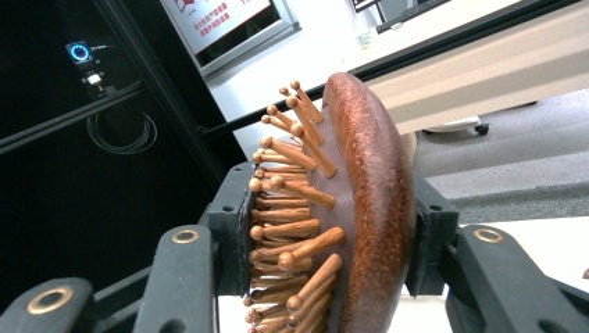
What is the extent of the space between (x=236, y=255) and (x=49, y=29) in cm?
147.3

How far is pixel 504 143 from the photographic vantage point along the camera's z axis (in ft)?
4.77

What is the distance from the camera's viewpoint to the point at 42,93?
1093mm

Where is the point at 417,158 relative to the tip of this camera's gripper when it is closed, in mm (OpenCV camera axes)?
(694, -49, 1599)

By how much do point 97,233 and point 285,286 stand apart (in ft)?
4.47

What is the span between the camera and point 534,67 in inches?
40.17

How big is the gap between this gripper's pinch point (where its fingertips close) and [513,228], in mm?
328

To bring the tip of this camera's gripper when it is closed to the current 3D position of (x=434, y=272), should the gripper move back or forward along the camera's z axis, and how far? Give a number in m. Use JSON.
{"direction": "back", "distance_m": 0.032}

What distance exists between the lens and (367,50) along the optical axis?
115.6 cm

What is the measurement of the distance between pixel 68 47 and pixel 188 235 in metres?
1.43

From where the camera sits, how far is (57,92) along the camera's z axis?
3.701 feet

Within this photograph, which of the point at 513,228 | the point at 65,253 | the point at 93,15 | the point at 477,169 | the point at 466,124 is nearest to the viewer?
the point at 513,228

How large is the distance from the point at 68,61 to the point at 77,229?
64.8 centimetres

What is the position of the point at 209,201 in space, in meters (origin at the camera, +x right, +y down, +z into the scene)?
(-0.434, 0.183, 1.551)

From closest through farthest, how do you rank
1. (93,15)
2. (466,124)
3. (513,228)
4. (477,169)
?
(513,228)
(93,15)
(477,169)
(466,124)

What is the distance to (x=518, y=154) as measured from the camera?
53.10 inches

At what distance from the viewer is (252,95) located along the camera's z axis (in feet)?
4.88

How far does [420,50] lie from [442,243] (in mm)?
903

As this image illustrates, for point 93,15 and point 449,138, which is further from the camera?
point 449,138

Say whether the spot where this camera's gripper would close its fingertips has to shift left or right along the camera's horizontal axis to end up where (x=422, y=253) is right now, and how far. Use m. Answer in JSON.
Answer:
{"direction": "right", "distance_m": 0.025}

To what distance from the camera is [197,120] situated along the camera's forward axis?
4.622 feet

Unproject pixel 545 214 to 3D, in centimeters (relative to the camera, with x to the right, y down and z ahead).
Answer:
(87.1, 16.7, 103.6)

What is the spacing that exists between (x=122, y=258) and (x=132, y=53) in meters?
0.86

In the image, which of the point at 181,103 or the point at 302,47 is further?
the point at 181,103

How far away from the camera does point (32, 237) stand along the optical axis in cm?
102.4

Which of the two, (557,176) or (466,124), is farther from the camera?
(466,124)

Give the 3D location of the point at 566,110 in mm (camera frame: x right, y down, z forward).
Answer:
(1323, -273, 1456)
